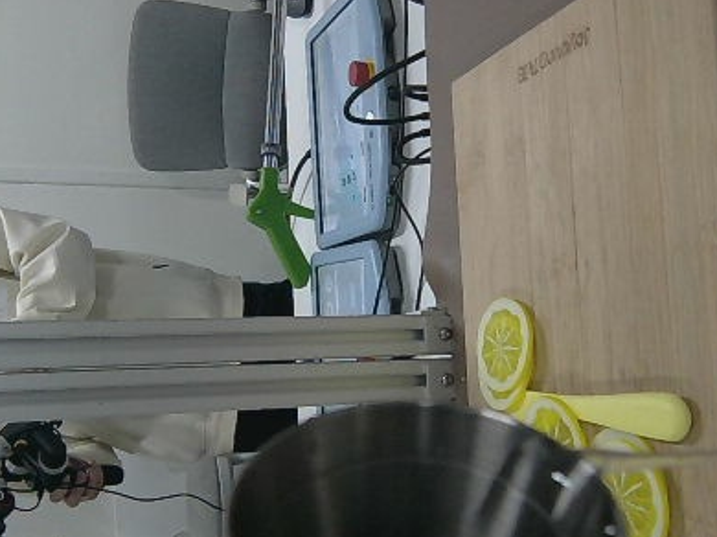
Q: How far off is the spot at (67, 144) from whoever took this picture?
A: 245.8 centimeters
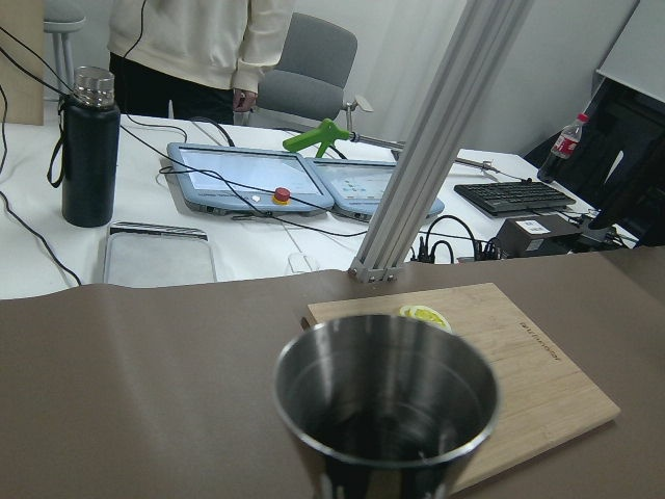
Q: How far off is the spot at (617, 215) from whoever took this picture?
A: 107.2 centimeters
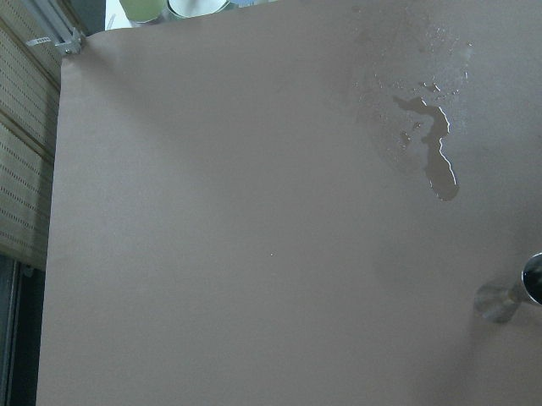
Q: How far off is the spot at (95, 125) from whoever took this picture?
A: 56.9 centimeters
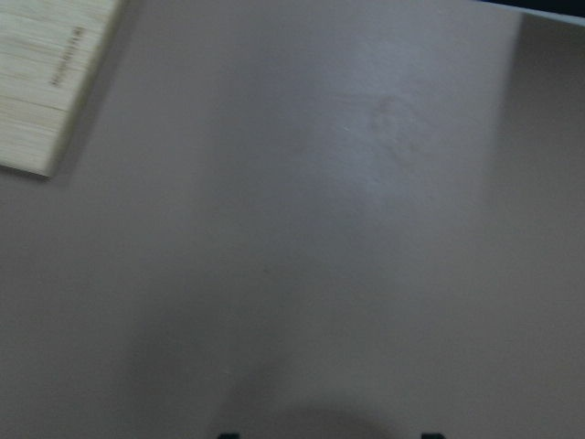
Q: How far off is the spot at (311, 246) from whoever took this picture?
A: 39.9 centimeters
